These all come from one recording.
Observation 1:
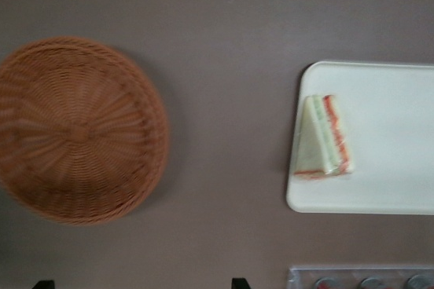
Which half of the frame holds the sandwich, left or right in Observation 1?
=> right
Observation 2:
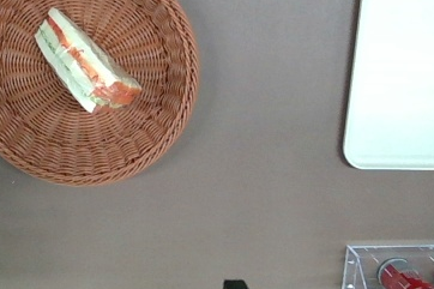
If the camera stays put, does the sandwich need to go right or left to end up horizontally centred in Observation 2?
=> right
